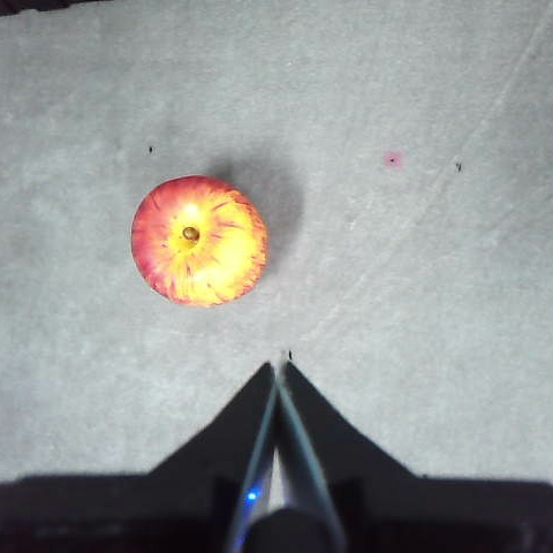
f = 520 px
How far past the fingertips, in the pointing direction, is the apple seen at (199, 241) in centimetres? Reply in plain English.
15 cm in the pointing direction.

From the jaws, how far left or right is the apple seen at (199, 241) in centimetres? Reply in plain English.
Roughly 4 cm left.

